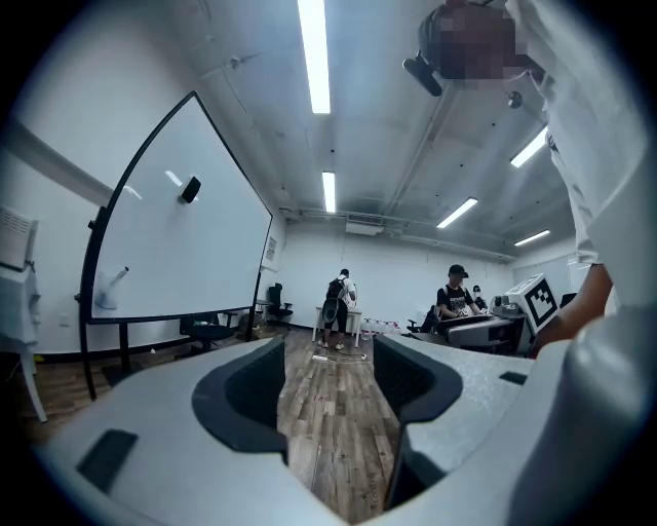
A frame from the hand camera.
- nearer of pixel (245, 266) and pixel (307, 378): pixel (245, 266)
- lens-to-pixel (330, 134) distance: 2.11 m
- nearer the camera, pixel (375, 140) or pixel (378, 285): pixel (375, 140)
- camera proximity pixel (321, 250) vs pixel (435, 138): pixel (435, 138)
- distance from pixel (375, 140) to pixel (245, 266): 2.67 m
